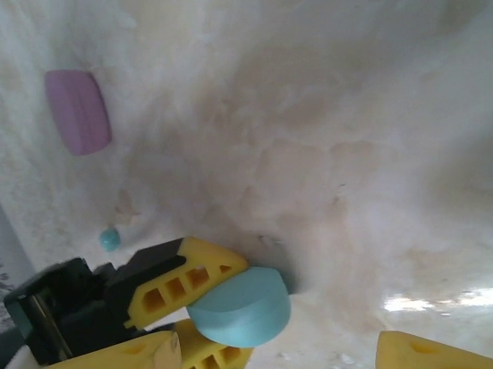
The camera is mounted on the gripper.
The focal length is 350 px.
From the camera's view, the hand is located, with respect to the pink case @ 72,90, on the right.
With the light blue oval charging case @ 243,312 as the reference, the pink case @ 72,90 lies to the left in the picture.
Compared with the pink case @ 72,90, the light blue oval charging case @ 243,312 is, in distance from the camera, closer.
Considering only the image's vertical axis, the way the pink case @ 72,90 lies from the light blue oval charging case @ 243,312 is up.
